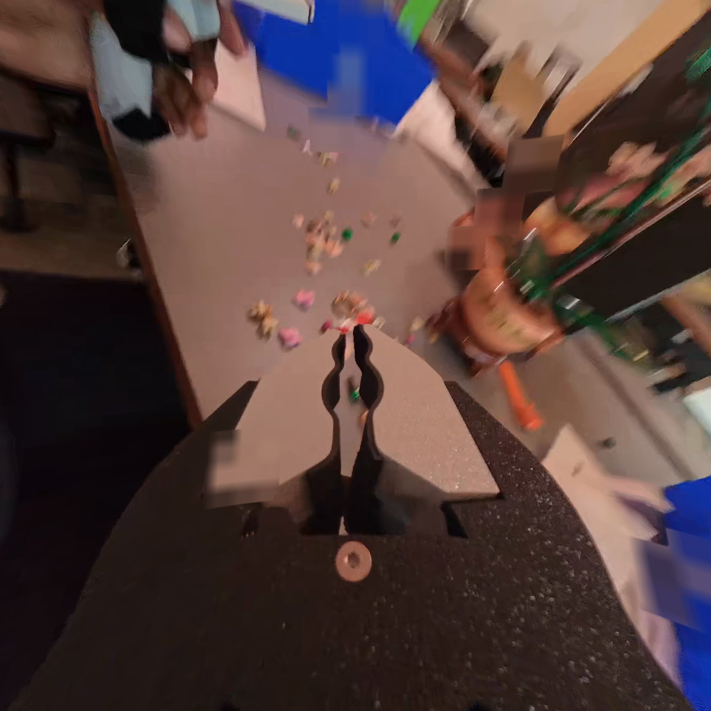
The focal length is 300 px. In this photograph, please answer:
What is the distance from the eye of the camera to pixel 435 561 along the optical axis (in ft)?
0.162

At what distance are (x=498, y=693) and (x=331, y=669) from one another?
0.069ft

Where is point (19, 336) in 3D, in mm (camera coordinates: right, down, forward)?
(-245, -14, 217)

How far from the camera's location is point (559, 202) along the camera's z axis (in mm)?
324

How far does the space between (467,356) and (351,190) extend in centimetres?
23.3

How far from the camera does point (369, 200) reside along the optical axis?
365mm

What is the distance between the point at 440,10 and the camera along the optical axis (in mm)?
4206

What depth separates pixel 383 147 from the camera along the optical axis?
1.613 feet

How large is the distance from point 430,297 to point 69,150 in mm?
1379

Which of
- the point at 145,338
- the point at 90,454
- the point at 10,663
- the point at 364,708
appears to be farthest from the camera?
the point at 145,338

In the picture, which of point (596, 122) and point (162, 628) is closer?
point (162, 628)

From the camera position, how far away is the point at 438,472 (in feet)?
0.222

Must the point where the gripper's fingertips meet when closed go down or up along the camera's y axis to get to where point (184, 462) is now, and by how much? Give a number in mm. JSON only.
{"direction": "down", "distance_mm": 35}

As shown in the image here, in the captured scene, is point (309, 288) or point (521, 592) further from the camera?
point (309, 288)

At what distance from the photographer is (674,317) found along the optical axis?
1.341m

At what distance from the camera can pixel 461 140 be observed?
75.09 inches

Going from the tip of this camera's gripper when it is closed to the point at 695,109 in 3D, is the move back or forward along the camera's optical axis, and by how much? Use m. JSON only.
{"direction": "forward", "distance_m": 0.144}

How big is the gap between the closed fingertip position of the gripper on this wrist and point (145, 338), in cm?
22.9

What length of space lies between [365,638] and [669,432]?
2.278ft

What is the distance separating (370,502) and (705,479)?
17.11 inches

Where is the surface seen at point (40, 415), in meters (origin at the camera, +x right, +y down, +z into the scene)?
(-0.214, 0.041, 0.203)

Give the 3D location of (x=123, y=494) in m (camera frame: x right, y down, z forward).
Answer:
(-0.163, 0.098, 0.210)

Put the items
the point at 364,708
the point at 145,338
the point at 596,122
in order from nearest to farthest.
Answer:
the point at 364,708 < the point at 145,338 < the point at 596,122

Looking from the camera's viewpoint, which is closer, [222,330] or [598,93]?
[222,330]

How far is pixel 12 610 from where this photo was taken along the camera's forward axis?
15.2cm

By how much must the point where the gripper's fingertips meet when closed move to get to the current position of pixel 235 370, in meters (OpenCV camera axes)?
(-0.065, 0.019, 0.023)

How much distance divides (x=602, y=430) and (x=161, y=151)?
0.532m
